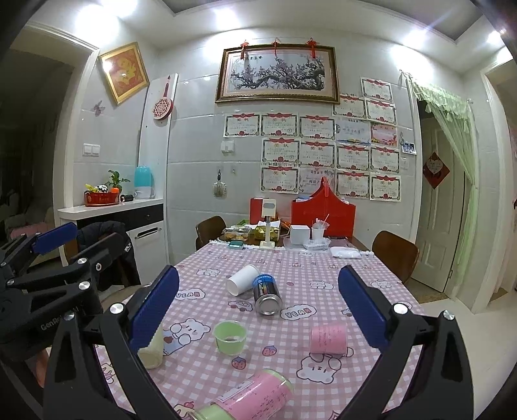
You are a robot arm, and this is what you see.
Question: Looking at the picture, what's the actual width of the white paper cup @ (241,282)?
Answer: 2.3in

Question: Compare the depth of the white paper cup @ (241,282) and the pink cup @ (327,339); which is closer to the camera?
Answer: the pink cup

